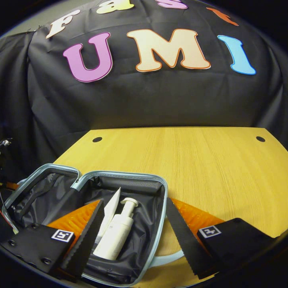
### which is nearer, the wooden table at [217, 172] or the surface at [40, 214]
The surface at [40, 214]

### What's the distance to the surface at [178, 219] from the camera position?
0.101 m

### Give me the depth of the surface at [91, 80].
0.565 m

### Tell me the distance between the camera and the surface at [131, 101].
0.634 m

### camera to the surface at [153, 72] distance pls
0.538 m

### how far is it the wooden table at [217, 172] to the surface at [153, 72]
0.567 m

